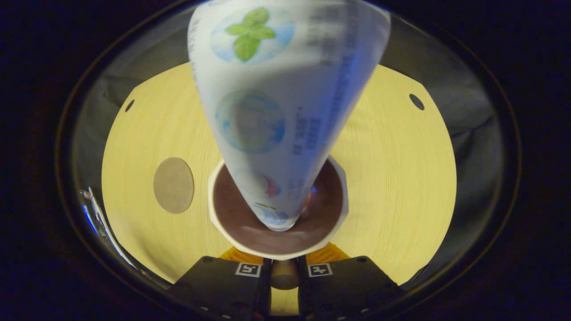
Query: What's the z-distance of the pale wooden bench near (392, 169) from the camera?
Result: Depth: 17.4 cm.
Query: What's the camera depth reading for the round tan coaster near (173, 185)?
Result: Roughly 16.5 cm.
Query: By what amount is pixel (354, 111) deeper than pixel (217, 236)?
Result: Close to 3.3 cm.
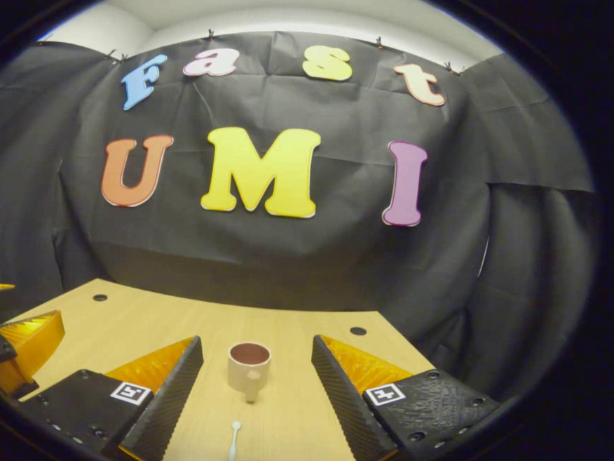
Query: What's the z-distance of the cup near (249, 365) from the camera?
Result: Depth: 29.4 cm.
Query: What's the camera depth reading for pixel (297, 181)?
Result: Roughly 67.1 cm.
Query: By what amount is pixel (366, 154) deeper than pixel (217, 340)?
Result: Close to 22.5 cm.
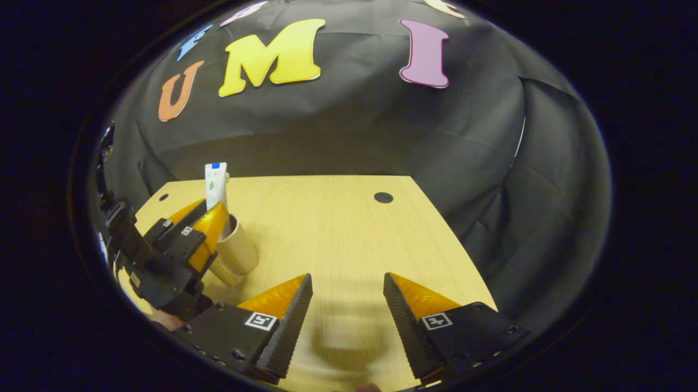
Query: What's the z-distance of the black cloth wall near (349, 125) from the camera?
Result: Depth: 45.2 cm.
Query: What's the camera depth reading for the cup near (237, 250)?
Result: Roughly 22.6 cm.
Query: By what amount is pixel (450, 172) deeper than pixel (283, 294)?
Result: Close to 43.0 cm.
